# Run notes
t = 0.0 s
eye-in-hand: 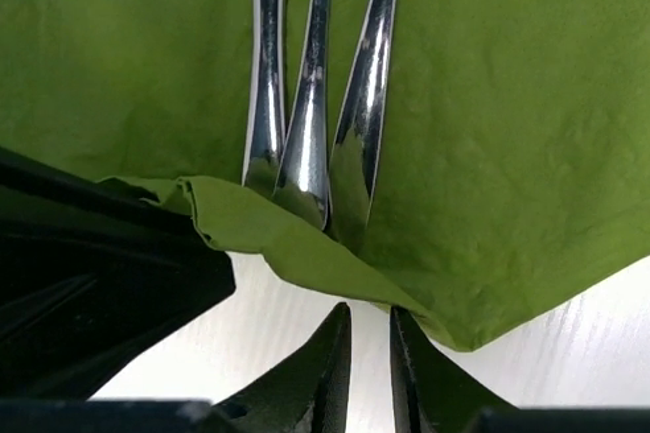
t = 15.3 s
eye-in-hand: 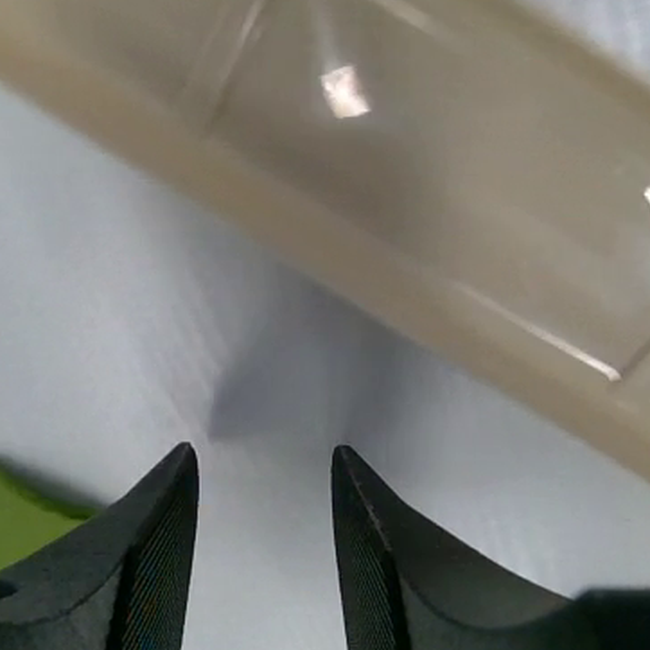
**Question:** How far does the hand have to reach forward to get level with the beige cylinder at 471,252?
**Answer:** around 16 millimetres

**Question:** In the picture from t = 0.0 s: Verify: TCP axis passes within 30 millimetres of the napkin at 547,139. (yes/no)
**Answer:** no

